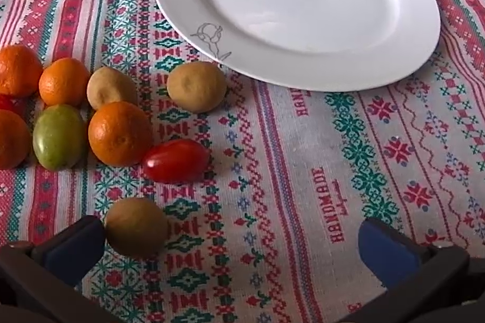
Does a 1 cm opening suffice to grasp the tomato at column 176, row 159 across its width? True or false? false
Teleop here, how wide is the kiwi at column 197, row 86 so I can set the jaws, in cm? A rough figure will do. 3 cm
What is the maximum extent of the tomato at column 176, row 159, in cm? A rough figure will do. 3 cm
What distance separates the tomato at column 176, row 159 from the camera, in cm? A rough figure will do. 18 cm
